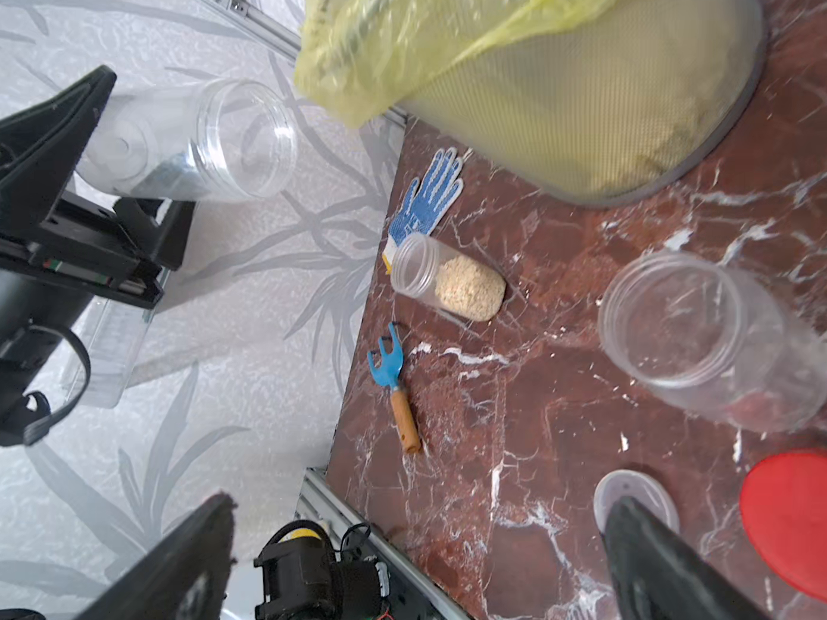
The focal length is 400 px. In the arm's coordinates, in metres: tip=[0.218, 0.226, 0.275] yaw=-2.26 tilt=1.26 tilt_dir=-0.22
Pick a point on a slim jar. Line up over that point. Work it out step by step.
Slim jar: pixel (436, 275)
Going straight down, the gripper lands at: (782, 536)
Gap right in the image ≈ -0.187 m
Gap up in the image ≈ 0.217 m
Image right, in the arm's axes = (cos(yaw), sin(yaw)) = (cos(-2.26), sin(-2.26)) = (-0.636, -0.772)
Image up, in the arm's axes = (-sin(yaw), cos(yaw)) = (0.772, -0.636)
Move = gap right × image right + gap up × image up = -0.187 × (-0.636, -0.772) + 0.217 × (0.772, -0.636) = (0.286, 0.006) m
Goal = tip + move = (0.218, 0.226) + (0.286, 0.006) = (0.504, 0.232) m
Distance to move = √(0.286² + 0.006²) = 0.286 m
Lined up before moving (within 0.02 m)? 0.286 ≥ 0.02, so no
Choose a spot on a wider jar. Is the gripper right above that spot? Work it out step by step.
Wider jar: pixel (710, 339)
Going straight down, the gripper lands at: (782, 536)
Gap right in the image ≈ 0.029 m (measured in the arm's xy plane; from this camera angle, the point appears left of the landing spot)
Gap up in the image ≈ 0.069 m
Image right, in the arm's axes = (cos(yaw), sin(yaw)) = (cos(-2.26), sin(-2.26)) = (-0.636, -0.772)
Image up, in the arm's axes = (-sin(yaw), cos(yaw)) = (0.772, -0.636)
Move = gap right × image right + gap up × image up = 0.029 × (-0.636, -0.772) + 0.069 × (0.772, -0.636) = (0.035, -0.066) m
Goal = tip + move = (0.218, 0.226) + (0.035, -0.066) = (0.253, 0.160) m
Distance to move = √(0.035² + (-0.066)²) = 0.075 m
Lined up (within 0.02 m)? 0.075 ≥ 0.02, so no
